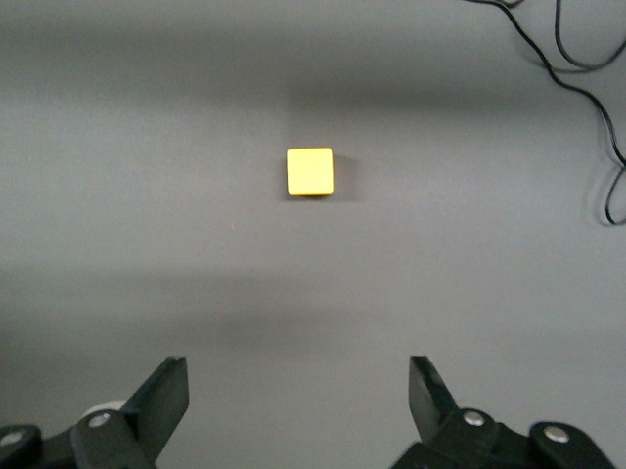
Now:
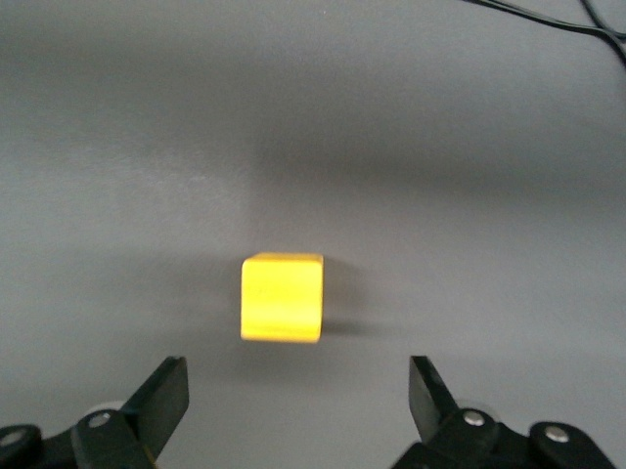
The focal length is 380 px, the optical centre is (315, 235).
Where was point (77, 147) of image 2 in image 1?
[173, 95]
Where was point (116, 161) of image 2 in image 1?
[198, 103]
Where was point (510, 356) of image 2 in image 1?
[444, 210]
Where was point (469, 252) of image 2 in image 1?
[417, 147]
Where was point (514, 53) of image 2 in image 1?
[441, 19]
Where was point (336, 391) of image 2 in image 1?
[338, 237]
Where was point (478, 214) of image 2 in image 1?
[421, 123]
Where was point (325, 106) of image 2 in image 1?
[323, 60]
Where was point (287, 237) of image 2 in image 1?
[304, 144]
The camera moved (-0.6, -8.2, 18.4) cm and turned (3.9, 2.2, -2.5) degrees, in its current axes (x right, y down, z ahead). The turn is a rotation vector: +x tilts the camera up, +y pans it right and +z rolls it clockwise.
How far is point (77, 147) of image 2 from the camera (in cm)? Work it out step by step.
Same point in image 1: (173, 95)
Lens distortion: small
Corrected for the turn = (173, 95) rotated by (-3.9, -2.2, 2.5) degrees = (165, 116)
Shift in x = 165 - 77 = 88 px
Pixels from centre = 165 - 315 = -150 px
Depth = (focal length * move right - pixels from centre * move ahead) / shift = (380 * (-0.6) - (-150) * 18.4) / 88 = (-228 - (-2760)) / 88 = 2532 / 88 = 28.8 cm
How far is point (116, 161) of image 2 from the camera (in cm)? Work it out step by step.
Same point in image 1: (198, 103)
Lens distortion: small
Corrected for the turn = (198, 103) rotated by (-3.9, -2.2, 2.5) degrees = (190, 125)
Shift in x = 190 - 116 = 74 px
Pixels from centre = 190 - 315 = -125 px
Depth = (focal length * move right - pixels from centre * move ahead) / shift = (380 * (-0.6) - (-125) * 18.4) / 74 = (-228 - (-2300)) / 74 = 2072 / 74 = 28.0 cm
